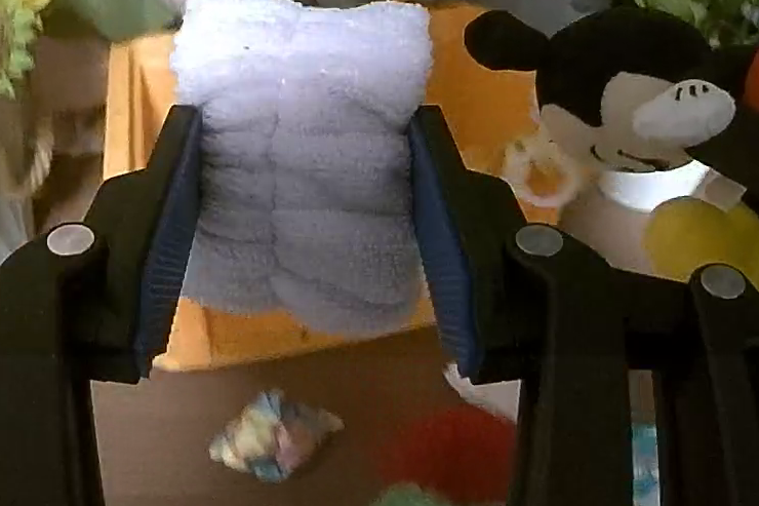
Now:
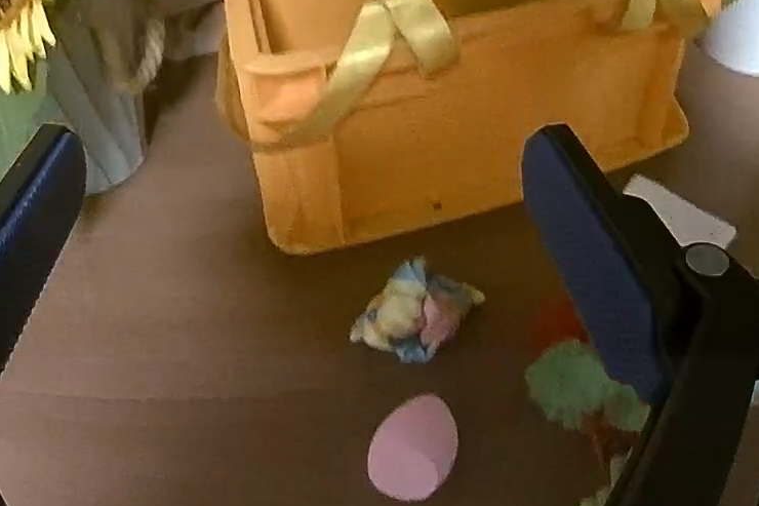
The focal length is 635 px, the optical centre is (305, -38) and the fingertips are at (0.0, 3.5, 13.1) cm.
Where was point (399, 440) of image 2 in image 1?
out of view
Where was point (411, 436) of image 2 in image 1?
out of view
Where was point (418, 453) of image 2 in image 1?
out of view
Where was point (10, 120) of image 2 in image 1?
out of view
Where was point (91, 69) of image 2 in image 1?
out of view
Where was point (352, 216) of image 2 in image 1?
[218, 336]
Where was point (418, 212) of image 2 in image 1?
[284, 339]
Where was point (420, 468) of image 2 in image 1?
out of view
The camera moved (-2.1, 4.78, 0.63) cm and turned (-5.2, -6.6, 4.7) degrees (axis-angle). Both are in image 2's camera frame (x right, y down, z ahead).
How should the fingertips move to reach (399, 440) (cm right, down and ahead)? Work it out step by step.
Same point in image 1: out of view, so can't triangulate
Estimated depth ≈ 20.3 cm
Right of the camera ≈ 3.9 cm
Down from the camera ≈ 19.6 cm
From the fingertips = (right, down, depth) − fingertips = (3.9, 19.6, 20.3) − (0.0, 3.5, 13.1) = (3.9, 16.1, 7.2) cm
Would the fingertips close on that exact spot? no
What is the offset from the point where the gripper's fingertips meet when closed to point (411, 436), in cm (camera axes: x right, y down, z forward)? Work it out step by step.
Same point in image 1: out of view, so can't triangulate
Estimated depth ≈ 20.5 cm
Right of the camera ≈ 4.4 cm
Down from the camera ≈ 19.5 cm
From the fingertips = (right, down, depth) − fingertips = (4.4, 19.5, 20.5) − (0.0, 3.5, 13.1) = (4.4, 16.0, 7.4) cm
Would the fingertips close on that exact spot? no
